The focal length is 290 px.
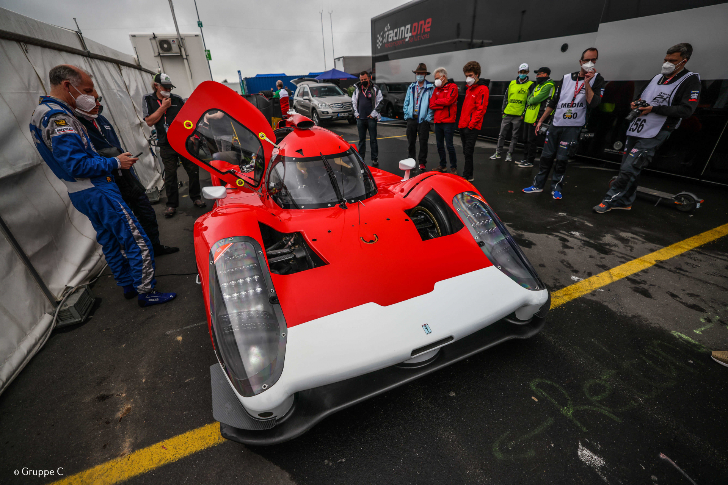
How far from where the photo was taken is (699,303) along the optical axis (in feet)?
8.23

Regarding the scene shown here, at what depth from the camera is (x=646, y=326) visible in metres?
2.29

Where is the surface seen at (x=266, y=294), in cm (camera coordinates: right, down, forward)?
(-55, 29, 164)

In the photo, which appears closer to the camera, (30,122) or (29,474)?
(29,474)

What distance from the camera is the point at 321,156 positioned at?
105 inches

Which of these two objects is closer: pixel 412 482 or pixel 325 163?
pixel 412 482

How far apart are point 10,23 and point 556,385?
597 cm

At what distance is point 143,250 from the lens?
2.73m

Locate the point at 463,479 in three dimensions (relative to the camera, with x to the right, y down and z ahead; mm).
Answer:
(488, 1156, 1426)

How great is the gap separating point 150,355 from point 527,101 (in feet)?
24.2

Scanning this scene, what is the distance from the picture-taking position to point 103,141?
279 centimetres

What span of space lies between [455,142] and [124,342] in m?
9.52

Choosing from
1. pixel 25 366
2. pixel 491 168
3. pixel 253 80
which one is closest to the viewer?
pixel 25 366

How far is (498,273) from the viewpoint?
6.32ft

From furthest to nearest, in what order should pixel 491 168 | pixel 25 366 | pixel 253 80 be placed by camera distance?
pixel 253 80 > pixel 491 168 > pixel 25 366

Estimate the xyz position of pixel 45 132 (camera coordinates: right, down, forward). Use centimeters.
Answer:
(-243, -84, 223)

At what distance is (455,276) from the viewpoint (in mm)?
1884

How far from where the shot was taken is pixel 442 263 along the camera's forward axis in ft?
6.43

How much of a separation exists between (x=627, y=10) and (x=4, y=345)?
9.14 m

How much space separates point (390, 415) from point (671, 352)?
80.5 inches

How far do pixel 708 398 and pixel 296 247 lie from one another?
275cm

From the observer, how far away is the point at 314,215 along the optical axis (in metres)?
2.37

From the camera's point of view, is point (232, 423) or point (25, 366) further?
point (25, 366)
